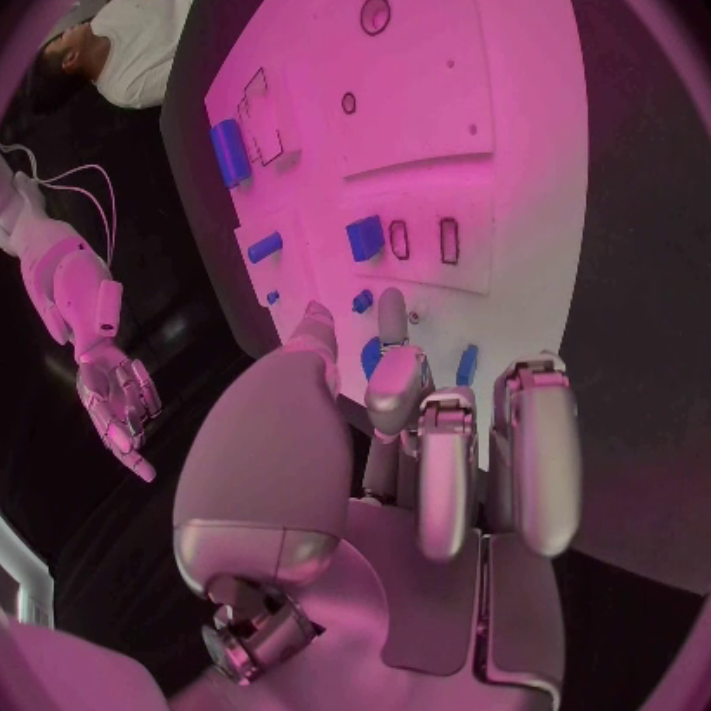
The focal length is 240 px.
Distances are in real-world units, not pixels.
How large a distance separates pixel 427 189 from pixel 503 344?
99 mm

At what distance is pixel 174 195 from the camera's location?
2.331 feet

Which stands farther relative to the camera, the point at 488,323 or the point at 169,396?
the point at 169,396

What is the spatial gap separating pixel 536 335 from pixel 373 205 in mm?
134

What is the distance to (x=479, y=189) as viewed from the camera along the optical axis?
0.364 feet

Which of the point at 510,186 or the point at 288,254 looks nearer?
the point at 510,186

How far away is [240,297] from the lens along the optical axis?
430 millimetres

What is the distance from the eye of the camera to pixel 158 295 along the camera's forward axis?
31.87 inches

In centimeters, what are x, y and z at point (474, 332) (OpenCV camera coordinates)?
(8.7, -1.4, 16.0)

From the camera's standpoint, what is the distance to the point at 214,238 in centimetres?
38.9

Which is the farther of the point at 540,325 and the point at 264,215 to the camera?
the point at 264,215

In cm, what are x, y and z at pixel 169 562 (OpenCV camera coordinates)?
(-58.7, 51.3, 48.0)

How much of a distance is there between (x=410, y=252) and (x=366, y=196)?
4.7 centimetres

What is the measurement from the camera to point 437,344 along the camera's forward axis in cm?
18.8

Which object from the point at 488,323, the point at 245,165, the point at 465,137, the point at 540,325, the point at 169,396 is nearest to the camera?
the point at 465,137

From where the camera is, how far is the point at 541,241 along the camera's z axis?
0.103 meters

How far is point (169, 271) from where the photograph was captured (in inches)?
31.89

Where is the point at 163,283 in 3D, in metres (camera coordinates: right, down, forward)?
(-0.834, -0.259, 0.810)

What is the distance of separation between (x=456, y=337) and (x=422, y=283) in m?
0.043

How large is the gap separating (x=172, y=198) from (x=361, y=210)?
1.025 metres

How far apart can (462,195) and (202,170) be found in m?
0.416

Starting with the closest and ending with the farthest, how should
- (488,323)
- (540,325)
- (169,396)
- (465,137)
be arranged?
(465,137)
(540,325)
(488,323)
(169,396)

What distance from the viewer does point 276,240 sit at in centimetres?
23.6
